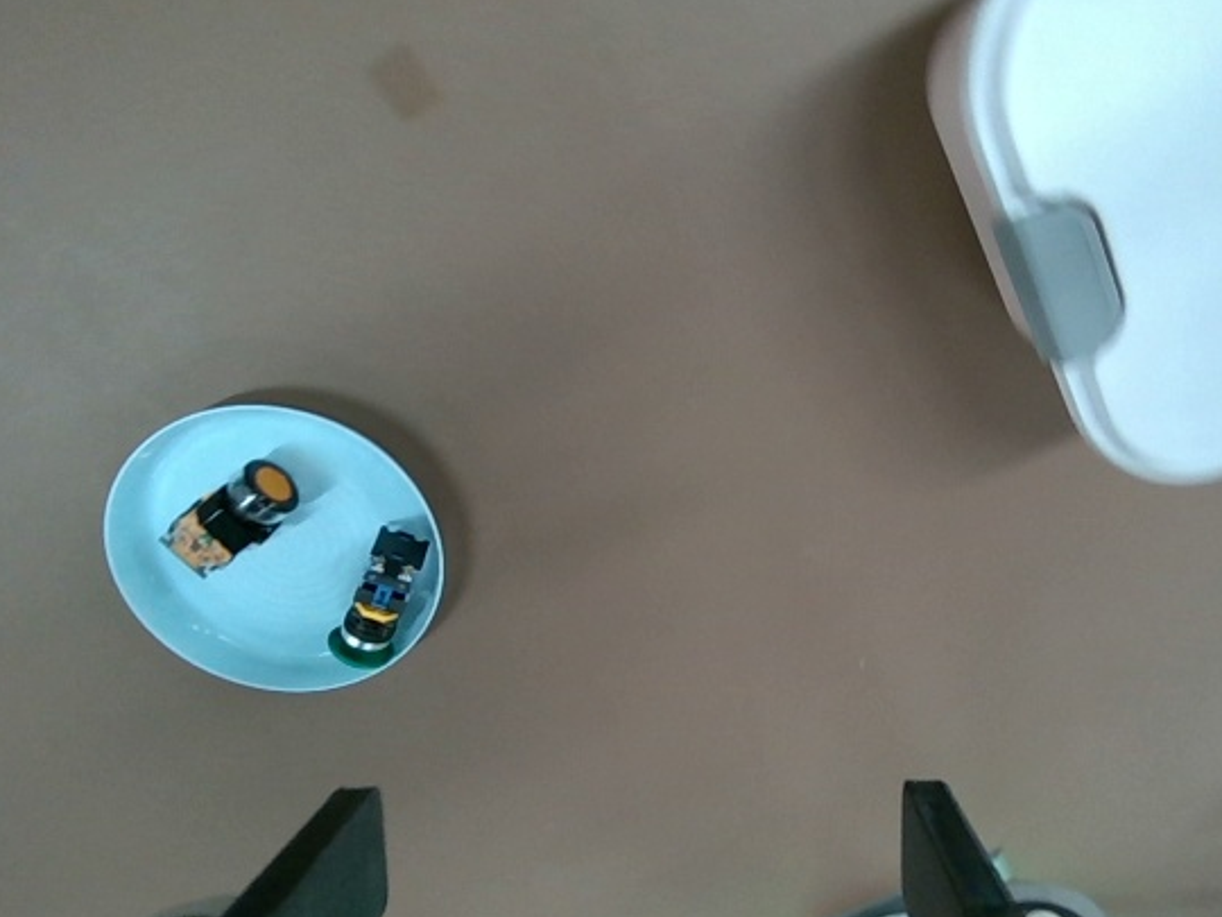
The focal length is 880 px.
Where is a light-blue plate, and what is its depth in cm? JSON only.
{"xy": [256, 621], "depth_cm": 53.4}
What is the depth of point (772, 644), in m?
0.571
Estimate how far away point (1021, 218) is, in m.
0.322
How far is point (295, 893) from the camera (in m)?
0.117
